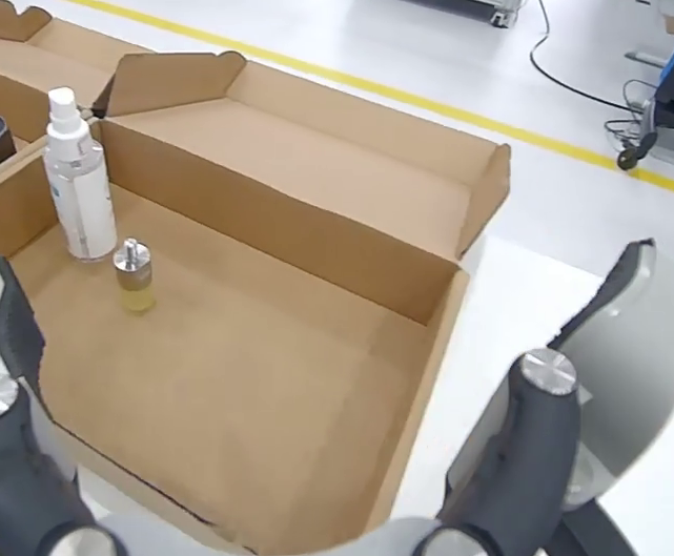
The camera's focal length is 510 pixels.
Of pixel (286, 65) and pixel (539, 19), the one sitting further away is pixel (539, 19).
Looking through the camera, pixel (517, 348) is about 1.4 ft away.
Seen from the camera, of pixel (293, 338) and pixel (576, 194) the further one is pixel (576, 194).
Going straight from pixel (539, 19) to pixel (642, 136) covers 5.4 ft.
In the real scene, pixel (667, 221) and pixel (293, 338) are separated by 5.7 ft, point to point.
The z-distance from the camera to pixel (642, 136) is 5.8 ft.
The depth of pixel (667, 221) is 5.5 ft.
